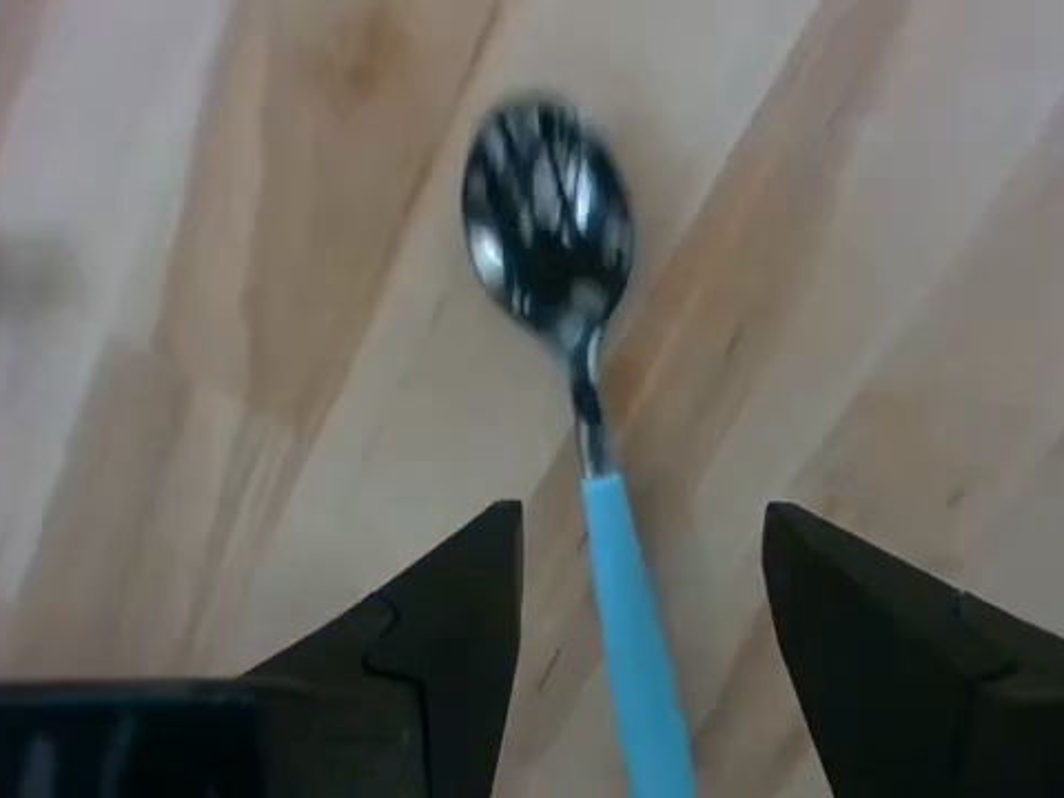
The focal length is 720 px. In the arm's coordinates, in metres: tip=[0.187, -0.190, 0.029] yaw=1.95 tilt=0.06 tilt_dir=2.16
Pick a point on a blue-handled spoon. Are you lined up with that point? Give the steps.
Blue-handled spoon: pixel (581, 400)
Going straight down, the gripper lands at: (620, 436)
Gap right in the picture ≈ -0.009 m
Gap up in the picture ≈ 0.010 m
Picture right, in the arm's axes = (cos(yaw), sin(yaw)) = (cos(1.95), sin(1.95)) = (-0.370, 0.929)
Picture up, in the arm's axes = (-sin(yaw), cos(yaw)) = (-0.929, -0.370)
Move = gap right · picture right + gap up · picture up = -0.009 · (-0.370, 0.929) + 0.010 · (-0.929, -0.370) = (-0.006, -0.012) m
Goal = tip + move = (0.187, -0.190) + (-0.006, -0.012) = (0.181, -0.202) m
Distance to move = √((-0.006)² + (-0.012)²) = 0.013 m
Lined up (within 0.02 m)? 0.013 < 0.02, so yes
